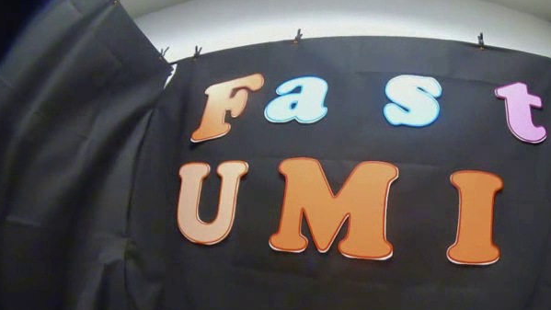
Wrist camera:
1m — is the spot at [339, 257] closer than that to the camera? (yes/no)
Yes

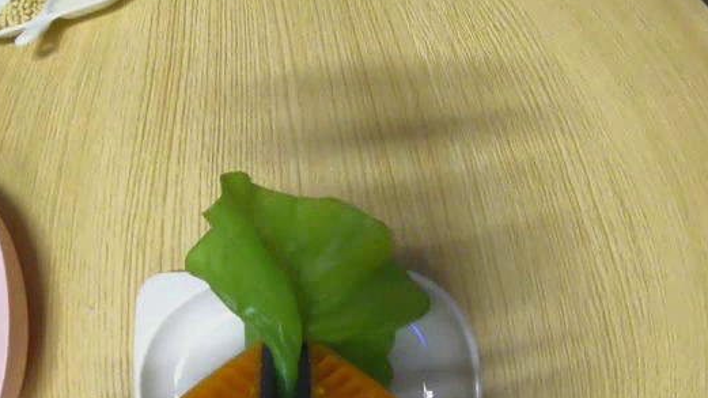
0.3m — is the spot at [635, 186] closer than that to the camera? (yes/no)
Yes

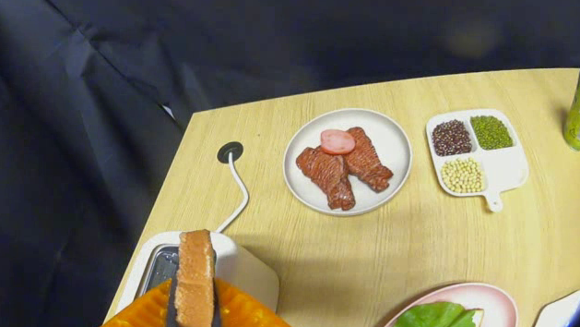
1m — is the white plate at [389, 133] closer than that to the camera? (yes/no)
Yes

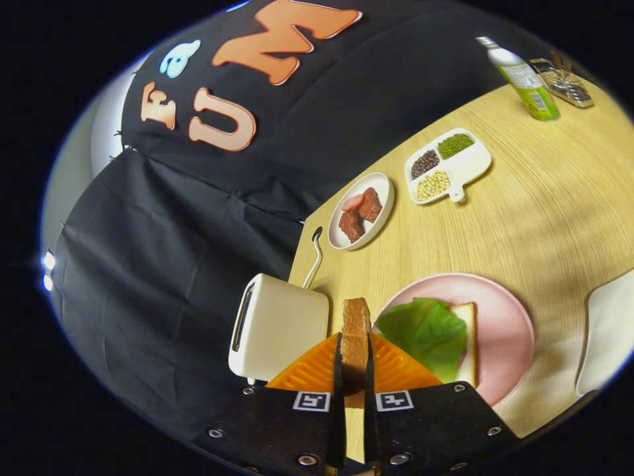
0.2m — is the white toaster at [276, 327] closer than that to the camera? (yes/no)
No

